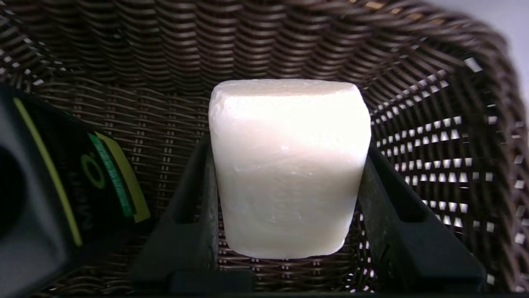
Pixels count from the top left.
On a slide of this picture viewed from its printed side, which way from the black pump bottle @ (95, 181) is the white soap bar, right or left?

right

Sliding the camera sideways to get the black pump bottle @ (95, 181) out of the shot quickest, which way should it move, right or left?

right

